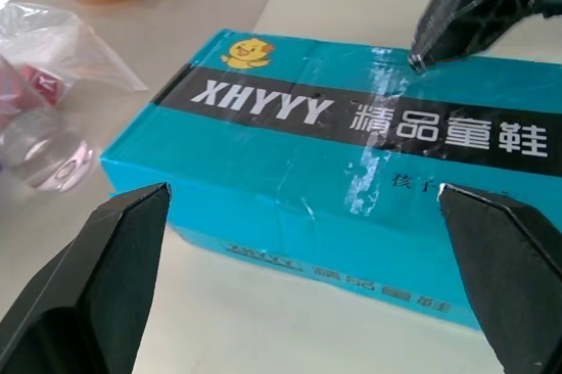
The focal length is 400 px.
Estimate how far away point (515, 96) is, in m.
0.181
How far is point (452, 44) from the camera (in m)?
0.140
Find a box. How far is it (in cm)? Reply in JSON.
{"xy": [306, 151], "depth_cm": 18.3}
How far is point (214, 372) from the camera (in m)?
0.233
